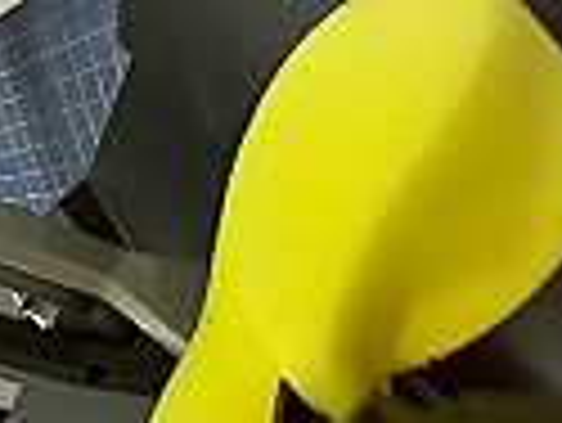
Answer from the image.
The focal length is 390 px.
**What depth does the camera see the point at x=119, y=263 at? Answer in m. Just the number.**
0.197

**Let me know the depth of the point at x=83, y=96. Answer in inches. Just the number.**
28.0

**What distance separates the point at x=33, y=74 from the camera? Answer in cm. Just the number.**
74.8

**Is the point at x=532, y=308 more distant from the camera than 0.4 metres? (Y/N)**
N

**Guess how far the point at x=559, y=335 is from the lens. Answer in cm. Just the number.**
19.0

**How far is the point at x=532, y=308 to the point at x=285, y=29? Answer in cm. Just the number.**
19.5

